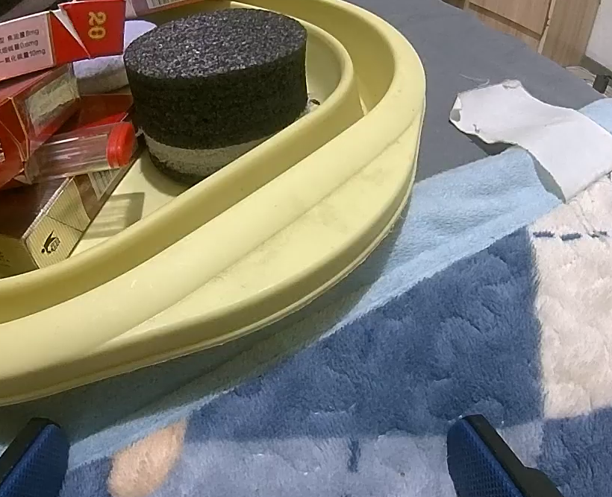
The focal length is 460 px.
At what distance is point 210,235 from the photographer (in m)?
0.105

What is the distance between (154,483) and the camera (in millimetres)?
94

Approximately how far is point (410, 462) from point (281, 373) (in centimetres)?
4.0

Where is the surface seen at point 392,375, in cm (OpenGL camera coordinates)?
(2.3, -3.3, -11.6)

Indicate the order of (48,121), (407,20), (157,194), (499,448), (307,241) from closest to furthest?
(499,448)
(307,241)
(48,121)
(157,194)
(407,20)

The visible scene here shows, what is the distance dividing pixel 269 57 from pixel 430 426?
0.120m

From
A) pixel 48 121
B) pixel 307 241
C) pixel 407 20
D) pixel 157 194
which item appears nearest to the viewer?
pixel 307 241

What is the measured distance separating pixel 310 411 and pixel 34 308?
0.249ft

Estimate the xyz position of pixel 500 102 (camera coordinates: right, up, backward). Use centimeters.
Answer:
(9.7, 7.3, -20.7)

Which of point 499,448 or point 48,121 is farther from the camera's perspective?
point 48,121

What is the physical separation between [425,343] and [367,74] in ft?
0.419

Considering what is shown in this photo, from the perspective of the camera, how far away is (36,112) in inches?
5.06

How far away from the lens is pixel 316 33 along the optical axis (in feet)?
0.673

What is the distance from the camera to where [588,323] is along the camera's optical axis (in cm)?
12.4

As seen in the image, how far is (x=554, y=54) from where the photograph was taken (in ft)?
4.627

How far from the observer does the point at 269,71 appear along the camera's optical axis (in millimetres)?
142

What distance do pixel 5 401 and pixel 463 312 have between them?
0.402ft

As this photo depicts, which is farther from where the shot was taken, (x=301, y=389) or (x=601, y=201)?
(x=601, y=201)

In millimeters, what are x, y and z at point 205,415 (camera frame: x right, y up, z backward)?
(-24, -41, -107)

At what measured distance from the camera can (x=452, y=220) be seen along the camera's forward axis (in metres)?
0.149

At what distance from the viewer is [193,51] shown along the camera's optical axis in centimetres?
14.7

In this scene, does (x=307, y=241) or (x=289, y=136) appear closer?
(x=307, y=241)

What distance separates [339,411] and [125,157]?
0.352ft
